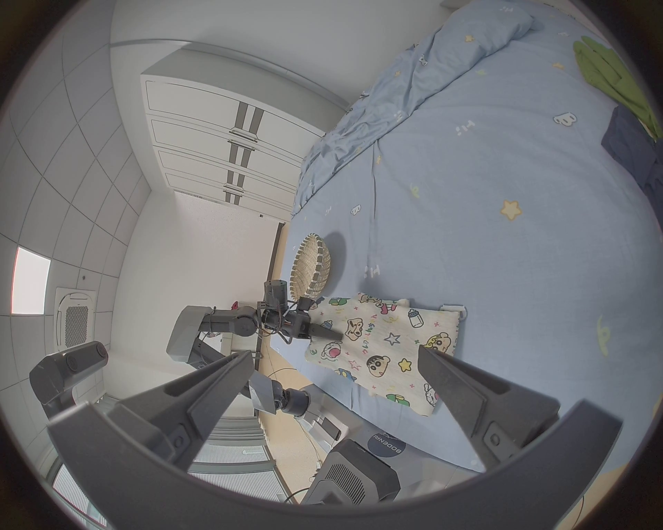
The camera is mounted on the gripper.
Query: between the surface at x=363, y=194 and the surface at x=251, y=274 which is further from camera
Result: the surface at x=251, y=274
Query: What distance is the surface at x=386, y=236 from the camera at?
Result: 17.7 inches
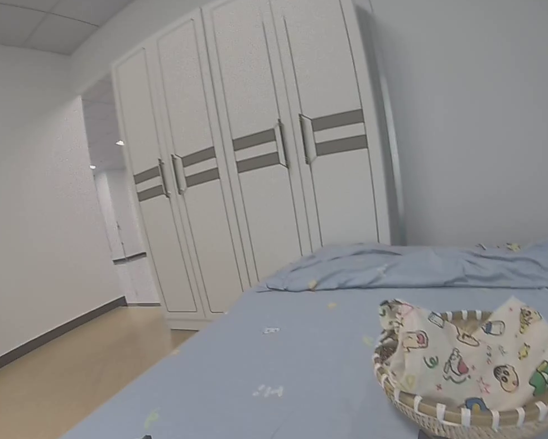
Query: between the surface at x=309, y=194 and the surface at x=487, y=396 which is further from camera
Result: the surface at x=309, y=194
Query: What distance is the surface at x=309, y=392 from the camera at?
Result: 15.4 inches
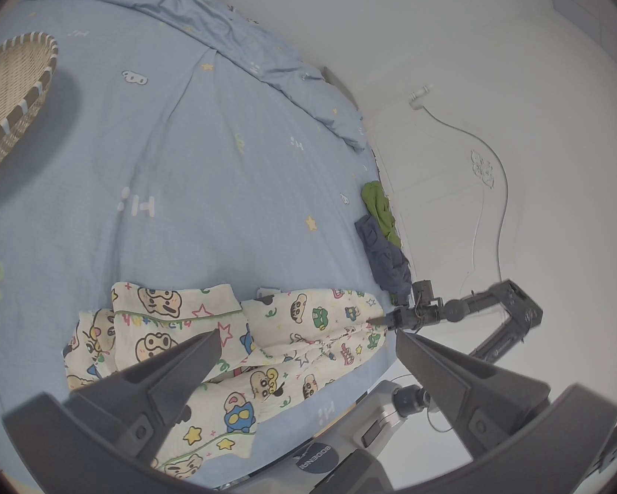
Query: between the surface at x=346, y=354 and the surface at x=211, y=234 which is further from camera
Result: the surface at x=346, y=354
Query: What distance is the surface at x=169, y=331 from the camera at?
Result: 6.3 inches
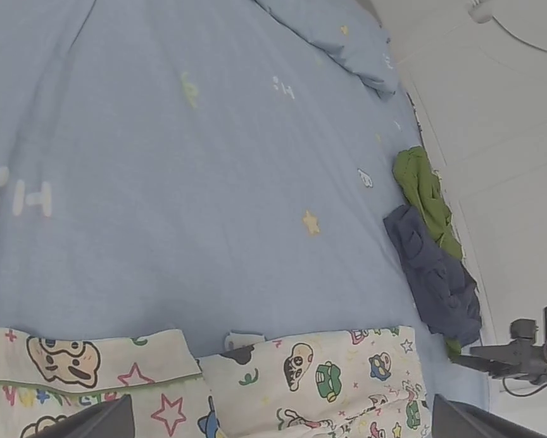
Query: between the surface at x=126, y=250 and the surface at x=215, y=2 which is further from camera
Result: the surface at x=215, y=2
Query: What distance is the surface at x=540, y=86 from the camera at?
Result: 32.8 inches
